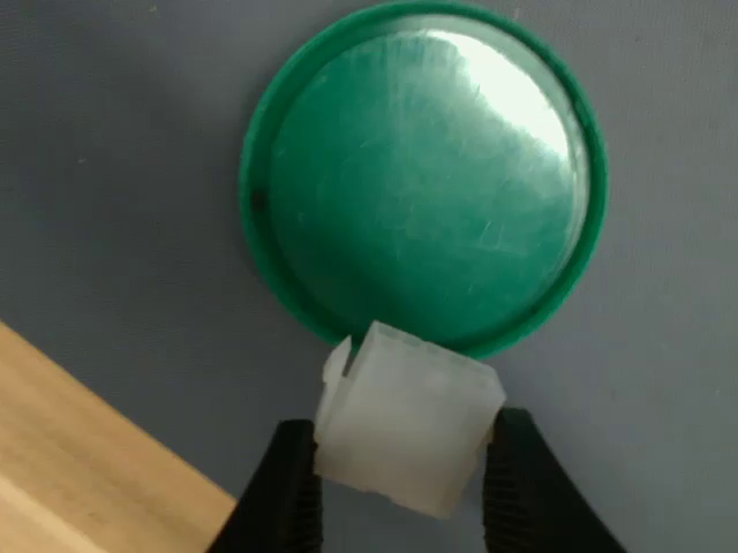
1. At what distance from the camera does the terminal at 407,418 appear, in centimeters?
12.1
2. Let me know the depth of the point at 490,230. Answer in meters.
0.175
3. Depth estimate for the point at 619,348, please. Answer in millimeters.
186
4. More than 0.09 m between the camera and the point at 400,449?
yep
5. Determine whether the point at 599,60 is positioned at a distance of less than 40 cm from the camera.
yep
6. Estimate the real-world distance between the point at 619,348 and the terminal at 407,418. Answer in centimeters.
8.8
